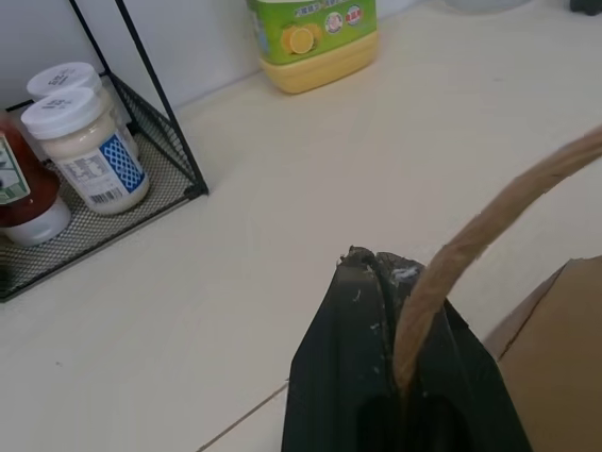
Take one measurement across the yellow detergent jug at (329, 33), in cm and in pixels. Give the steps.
Real size ~ 14.3 cm
Edges: (255, 33), (378, 33)
Size in pixels = 378 - 255 = 123 px
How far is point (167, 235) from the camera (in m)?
0.350
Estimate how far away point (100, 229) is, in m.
0.365
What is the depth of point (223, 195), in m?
0.376
